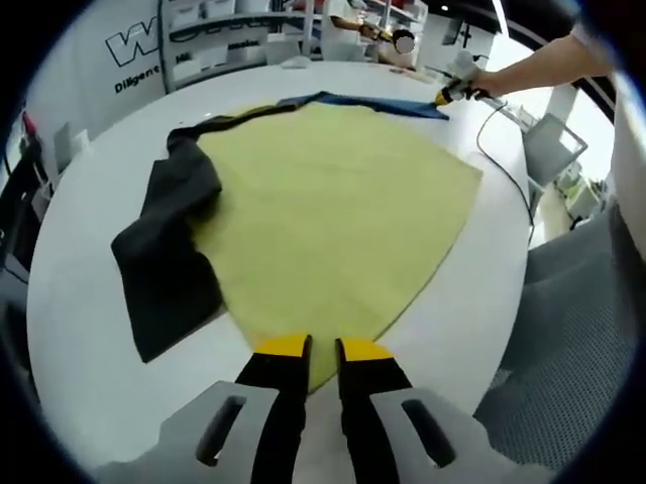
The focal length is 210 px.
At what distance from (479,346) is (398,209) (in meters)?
0.146

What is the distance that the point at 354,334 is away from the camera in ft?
0.418

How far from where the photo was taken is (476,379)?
107 mm

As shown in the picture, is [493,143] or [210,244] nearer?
[210,244]

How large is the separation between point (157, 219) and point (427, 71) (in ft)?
6.826

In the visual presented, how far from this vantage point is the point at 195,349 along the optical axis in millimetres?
109

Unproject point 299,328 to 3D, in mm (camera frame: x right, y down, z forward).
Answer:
(-18, 54, 127)

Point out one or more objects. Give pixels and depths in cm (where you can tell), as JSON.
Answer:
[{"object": "cable", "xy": [485, 152]}, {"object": "dark sleeve", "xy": [168, 251], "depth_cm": 12.8}, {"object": "yellow template", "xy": [333, 212], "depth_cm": 18.7}, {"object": "white round counter", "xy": [82, 333]}]

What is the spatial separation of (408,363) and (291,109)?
39.3cm

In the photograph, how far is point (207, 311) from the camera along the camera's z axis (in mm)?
123

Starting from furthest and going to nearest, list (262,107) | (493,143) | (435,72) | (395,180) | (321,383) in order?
(435,72) > (493,143) > (262,107) > (395,180) > (321,383)

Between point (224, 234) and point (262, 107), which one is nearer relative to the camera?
point (224, 234)

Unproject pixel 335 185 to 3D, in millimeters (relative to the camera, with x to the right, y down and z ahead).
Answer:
(8, -57, 209)

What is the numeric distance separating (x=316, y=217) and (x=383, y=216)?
0.060m

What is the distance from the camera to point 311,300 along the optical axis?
0.454 ft

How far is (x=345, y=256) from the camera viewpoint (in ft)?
0.528

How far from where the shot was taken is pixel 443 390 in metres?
0.105

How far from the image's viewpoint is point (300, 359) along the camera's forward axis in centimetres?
8.3
